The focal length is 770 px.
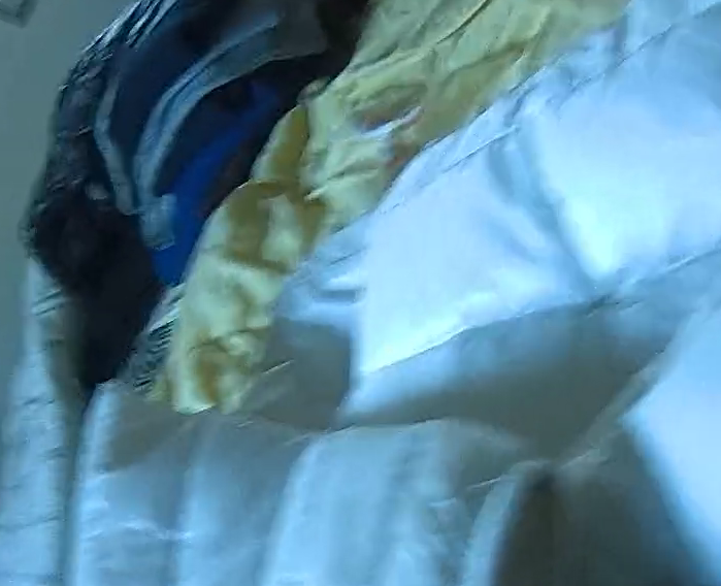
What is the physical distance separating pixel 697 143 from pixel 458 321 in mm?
89

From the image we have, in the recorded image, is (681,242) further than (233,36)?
No

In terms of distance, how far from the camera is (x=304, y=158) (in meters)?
0.47

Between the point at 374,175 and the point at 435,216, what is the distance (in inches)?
5.95

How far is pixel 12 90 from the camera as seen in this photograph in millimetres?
1748

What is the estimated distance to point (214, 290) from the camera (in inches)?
18.07

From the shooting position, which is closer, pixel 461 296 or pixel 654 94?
pixel 654 94

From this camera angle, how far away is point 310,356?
0.990ft

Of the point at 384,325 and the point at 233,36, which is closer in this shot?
the point at 384,325

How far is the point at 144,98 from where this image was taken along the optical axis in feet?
1.81

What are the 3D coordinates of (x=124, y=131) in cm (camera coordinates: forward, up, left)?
(58.1, 13.1, 18.4)

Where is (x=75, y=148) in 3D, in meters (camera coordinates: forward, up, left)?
(0.795, 0.166, 0.308)

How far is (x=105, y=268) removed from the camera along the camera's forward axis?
0.83 meters

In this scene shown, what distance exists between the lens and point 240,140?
1.719ft

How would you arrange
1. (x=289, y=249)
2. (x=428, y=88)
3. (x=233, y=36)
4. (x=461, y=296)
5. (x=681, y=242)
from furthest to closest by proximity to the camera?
(x=233, y=36)
(x=289, y=249)
(x=428, y=88)
(x=461, y=296)
(x=681, y=242)

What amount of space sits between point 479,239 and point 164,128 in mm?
392

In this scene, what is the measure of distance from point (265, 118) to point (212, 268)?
0.11m

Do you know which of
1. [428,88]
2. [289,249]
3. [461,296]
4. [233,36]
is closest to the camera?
[461,296]

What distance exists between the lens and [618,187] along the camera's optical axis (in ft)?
0.57

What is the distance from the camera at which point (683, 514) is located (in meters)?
0.12

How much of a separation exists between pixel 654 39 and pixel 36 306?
2.796 feet

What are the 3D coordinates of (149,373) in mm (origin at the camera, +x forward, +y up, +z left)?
(750, -76, 212)
